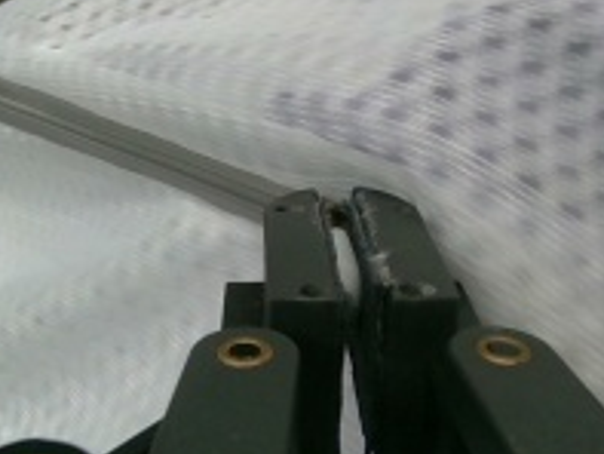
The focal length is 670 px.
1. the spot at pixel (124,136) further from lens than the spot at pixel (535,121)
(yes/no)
Yes.
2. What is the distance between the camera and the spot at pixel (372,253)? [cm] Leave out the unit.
8.8
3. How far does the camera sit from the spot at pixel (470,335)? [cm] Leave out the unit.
7.4
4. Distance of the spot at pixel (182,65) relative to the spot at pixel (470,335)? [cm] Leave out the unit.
9.3
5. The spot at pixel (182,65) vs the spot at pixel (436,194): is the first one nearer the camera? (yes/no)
No.
